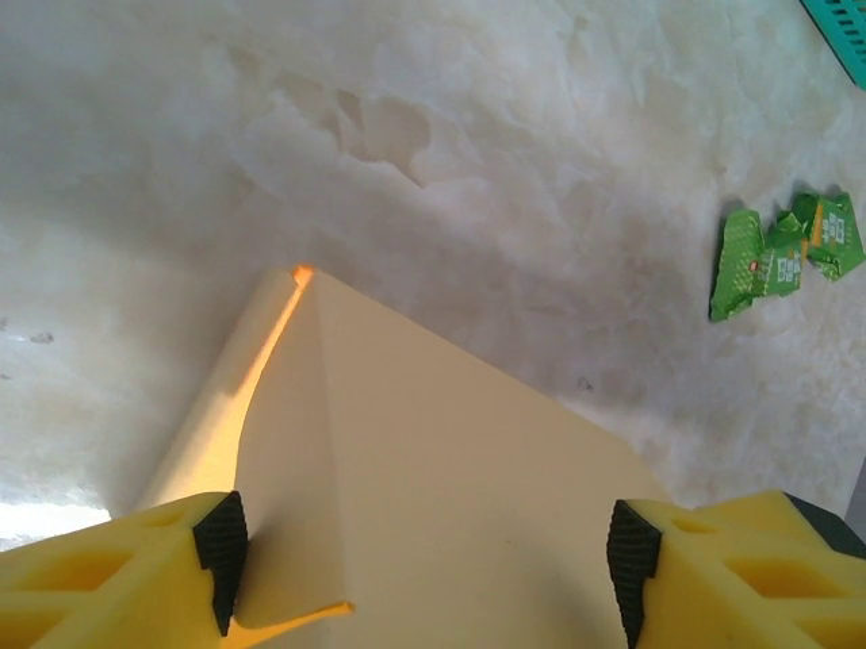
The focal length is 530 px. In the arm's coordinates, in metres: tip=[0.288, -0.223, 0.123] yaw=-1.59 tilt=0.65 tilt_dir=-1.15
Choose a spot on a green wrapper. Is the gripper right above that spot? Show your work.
Green wrapper: pixel (785, 254)
Where the gripper would land: (250, 380)
Error right in the image ≈ 0.317 m
Error up in the image ≈ 0.035 m
Image right, in the arm's axes = (cos(yaw), sin(yaw)) = (cos(-1.59), sin(-1.59)) = (-0.019, -1.000)
Image up, in the arm's axes = (-sin(yaw), cos(yaw)) = (1.000, -0.019)
Move = error right * image right + error up * image up = 0.317 * (-0.019, -1.000) + 0.035 * (1.000, -0.019) = (0.029, -0.318) m
New position = tip + move = (0.288, -0.223) + (0.029, -0.318) = (0.317, -0.541) m
Distance to move = sqrt(0.029^2 + (-0.318)^2) = 0.319 m
Lined up (within 0.02 m)? 0.319 >= 0.02, so no
